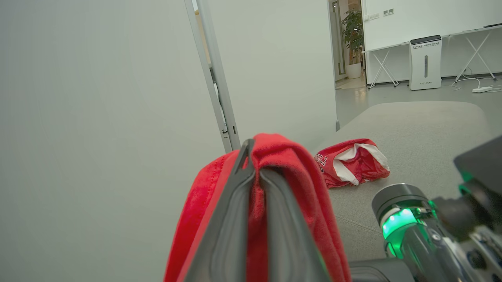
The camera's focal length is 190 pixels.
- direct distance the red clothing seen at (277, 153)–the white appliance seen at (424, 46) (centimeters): 371.4
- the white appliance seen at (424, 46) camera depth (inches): 102.0
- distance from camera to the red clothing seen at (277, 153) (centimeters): 8.1
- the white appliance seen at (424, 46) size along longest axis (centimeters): 71.9
